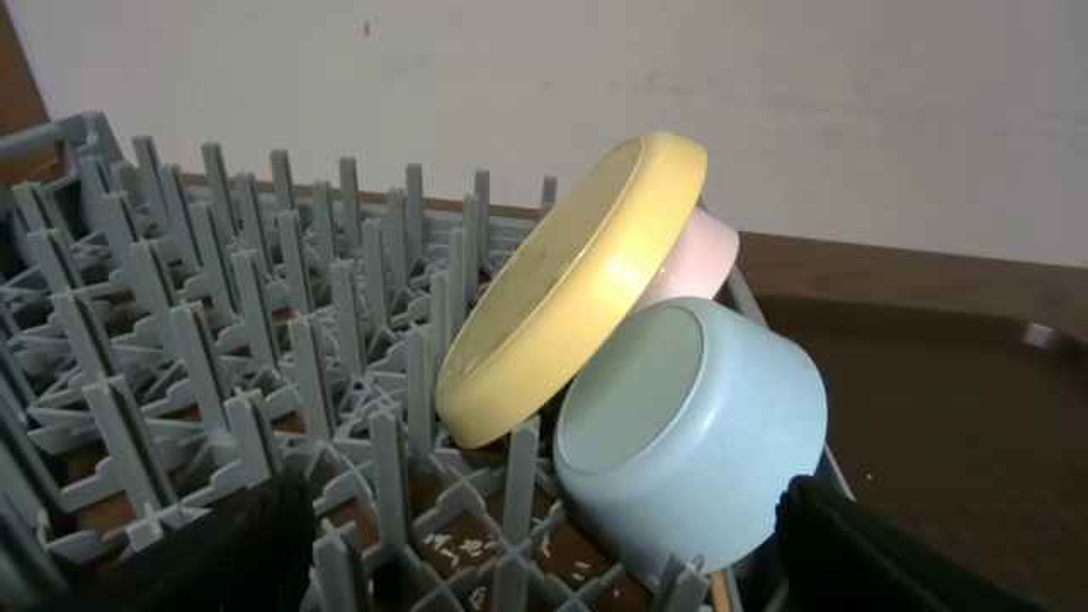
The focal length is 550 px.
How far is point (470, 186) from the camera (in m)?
0.60
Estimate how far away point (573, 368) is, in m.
0.19
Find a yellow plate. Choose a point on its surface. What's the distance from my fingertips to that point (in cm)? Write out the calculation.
Where the fingertips would meet: at (542, 502), depth ≈ 9.5 cm
Yellow plate: at (570, 279), depth ≈ 19.5 cm
Ahead = object depth - fingertip depth = 19.5 - 9.5 = 10.0 cm
Right of the fingertips ≈ 0.9 cm
Down from the fingertips ≈ -4.3 cm
Distance = √(ahead² + right² + down²) = √(10.0² + 0.9² + (-4.3)²) = 10.9 cm
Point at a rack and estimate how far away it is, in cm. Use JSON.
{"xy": [203, 340], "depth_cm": 25.7}
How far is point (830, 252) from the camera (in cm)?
58.5
